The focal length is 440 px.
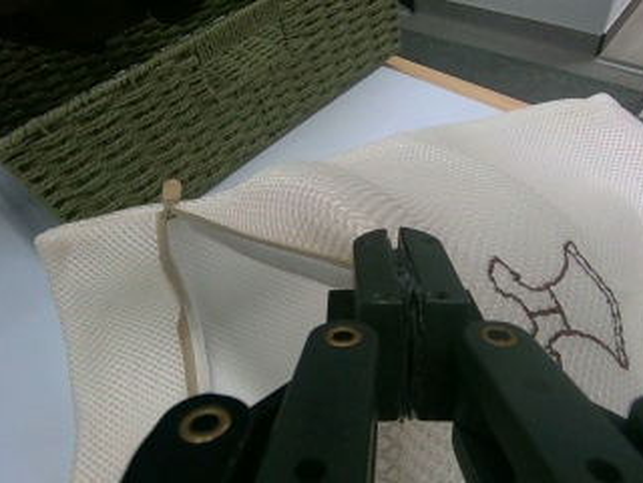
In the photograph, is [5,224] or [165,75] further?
[5,224]

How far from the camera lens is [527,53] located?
1489 mm

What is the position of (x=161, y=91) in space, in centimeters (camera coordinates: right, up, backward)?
(-11.5, 10.8, -32.5)

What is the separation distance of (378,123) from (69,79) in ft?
1.144

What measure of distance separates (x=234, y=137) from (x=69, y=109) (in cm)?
12.7

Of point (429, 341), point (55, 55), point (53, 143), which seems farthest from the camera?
point (55, 55)

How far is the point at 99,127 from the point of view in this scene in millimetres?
309

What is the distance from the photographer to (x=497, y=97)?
41.3 centimetres

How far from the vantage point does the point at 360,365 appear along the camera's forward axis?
6.5 cm

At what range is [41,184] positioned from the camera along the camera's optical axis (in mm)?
302

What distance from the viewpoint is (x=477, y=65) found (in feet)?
4.889

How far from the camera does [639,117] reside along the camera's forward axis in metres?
1.170

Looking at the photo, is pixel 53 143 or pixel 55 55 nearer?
pixel 53 143

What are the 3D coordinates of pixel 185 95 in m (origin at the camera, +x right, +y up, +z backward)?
(-0.102, 0.110, -0.338)

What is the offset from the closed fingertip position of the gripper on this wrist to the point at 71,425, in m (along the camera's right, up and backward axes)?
(-0.176, -0.110, -0.177)

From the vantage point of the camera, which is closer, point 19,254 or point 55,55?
point 19,254

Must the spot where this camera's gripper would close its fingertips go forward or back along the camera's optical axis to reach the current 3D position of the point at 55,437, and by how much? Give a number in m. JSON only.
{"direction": "forward", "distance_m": 0.174}

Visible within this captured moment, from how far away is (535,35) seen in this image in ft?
4.964

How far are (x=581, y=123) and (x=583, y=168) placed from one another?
0.045 metres

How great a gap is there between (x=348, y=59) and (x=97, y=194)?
260 millimetres

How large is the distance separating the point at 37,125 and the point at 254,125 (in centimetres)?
16.2

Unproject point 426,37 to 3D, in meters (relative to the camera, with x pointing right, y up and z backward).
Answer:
(0.405, 0.782, -1.641)

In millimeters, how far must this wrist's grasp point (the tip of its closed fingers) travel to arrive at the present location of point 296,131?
339

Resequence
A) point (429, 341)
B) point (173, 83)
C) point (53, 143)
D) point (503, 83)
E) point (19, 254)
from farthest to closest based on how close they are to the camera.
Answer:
point (503, 83) > point (19, 254) > point (173, 83) > point (53, 143) > point (429, 341)

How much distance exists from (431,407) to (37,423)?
1.006 feet

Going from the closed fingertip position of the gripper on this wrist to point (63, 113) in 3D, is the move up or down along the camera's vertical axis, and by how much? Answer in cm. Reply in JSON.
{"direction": "up", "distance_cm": 8.8}

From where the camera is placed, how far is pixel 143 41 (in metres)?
0.536
